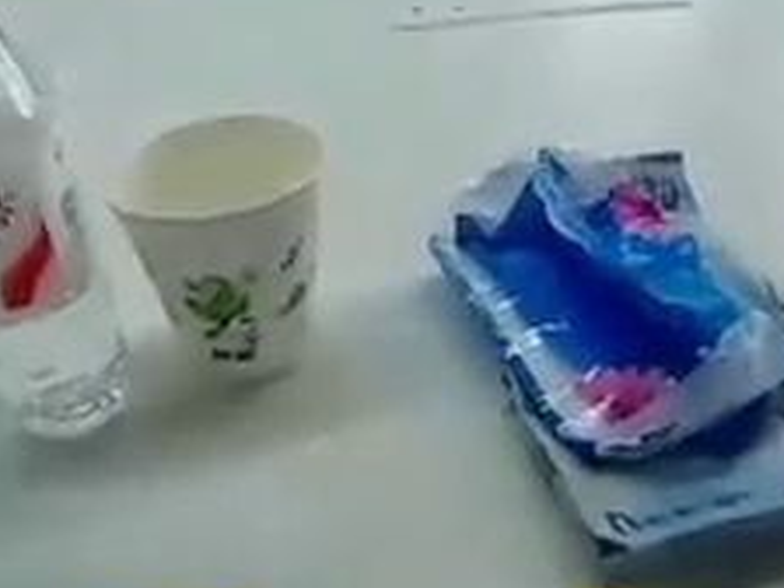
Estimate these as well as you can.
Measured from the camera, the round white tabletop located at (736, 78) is 49.3 cm away.
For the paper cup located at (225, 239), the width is 6.3 cm.
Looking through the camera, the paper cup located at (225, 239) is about 22.5 cm away.
